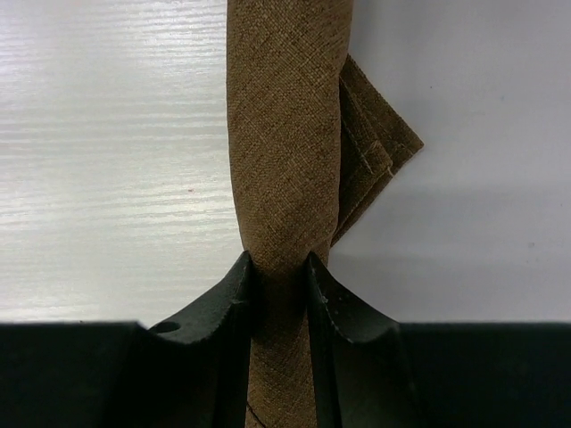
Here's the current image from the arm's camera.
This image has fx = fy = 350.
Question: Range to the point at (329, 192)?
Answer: 13.1cm

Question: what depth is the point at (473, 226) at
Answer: 15.4cm

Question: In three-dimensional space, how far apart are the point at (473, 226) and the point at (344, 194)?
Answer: 6.0cm

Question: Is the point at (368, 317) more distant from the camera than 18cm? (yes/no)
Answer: no

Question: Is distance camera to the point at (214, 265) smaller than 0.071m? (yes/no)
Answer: no

